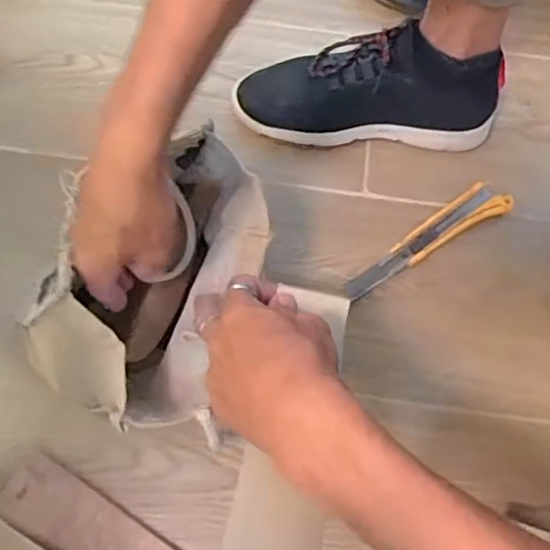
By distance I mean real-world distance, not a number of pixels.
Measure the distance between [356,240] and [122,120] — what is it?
13.01 inches

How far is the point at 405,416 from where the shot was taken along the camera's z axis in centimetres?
53.4

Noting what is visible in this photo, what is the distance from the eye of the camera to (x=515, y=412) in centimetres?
54.2

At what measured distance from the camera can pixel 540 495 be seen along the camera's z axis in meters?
0.520

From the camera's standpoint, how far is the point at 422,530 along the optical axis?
0.240 meters

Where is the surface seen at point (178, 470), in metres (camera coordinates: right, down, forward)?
(-0.081, 0.165, 0.509)

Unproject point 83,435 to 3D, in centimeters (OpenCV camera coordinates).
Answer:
(-16.6, 14.0, 52.6)

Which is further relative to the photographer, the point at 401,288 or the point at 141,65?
the point at 401,288

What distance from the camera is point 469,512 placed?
0.234 metres

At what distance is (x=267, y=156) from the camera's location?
62.3 cm

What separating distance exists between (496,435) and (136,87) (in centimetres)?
42.2

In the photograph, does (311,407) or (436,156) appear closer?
(311,407)

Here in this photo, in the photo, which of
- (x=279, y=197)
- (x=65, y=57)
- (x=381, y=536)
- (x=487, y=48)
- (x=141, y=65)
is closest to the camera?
(x=381, y=536)

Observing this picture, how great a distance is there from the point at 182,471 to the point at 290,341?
0.250 m

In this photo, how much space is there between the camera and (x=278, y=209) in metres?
0.599

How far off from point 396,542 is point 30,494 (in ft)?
1.174

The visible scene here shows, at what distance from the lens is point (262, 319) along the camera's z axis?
33.7 centimetres

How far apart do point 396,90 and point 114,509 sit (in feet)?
1.485

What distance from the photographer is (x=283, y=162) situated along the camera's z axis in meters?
0.624

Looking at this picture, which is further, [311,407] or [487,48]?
[487,48]

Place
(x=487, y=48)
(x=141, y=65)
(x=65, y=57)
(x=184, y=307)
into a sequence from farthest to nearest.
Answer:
(x=65, y=57)
(x=487, y=48)
(x=184, y=307)
(x=141, y=65)

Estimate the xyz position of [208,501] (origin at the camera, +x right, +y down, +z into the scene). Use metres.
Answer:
(-0.056, 0.190, 0.508)

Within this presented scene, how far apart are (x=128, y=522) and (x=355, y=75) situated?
0.448 meters
